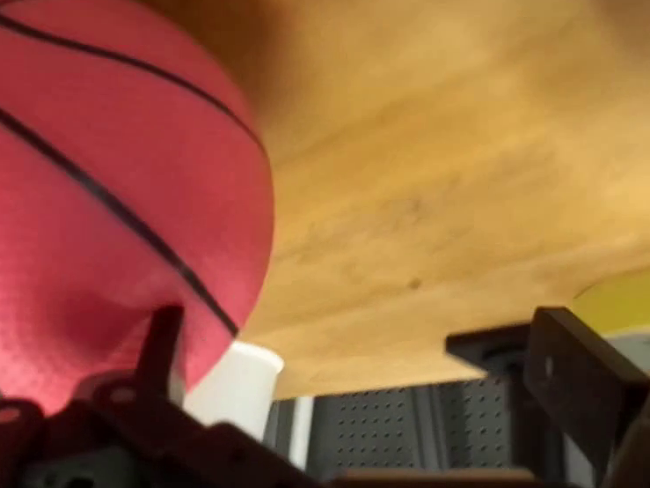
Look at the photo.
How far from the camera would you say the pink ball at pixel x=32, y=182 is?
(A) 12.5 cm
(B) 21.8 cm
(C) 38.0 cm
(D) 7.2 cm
A
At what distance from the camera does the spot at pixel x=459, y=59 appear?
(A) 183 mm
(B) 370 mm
A
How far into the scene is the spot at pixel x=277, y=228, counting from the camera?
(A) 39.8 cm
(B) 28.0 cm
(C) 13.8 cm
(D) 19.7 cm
B
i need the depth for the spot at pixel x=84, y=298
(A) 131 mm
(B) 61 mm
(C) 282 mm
A
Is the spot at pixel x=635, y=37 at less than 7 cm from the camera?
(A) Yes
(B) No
B
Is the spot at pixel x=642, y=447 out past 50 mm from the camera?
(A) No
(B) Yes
B
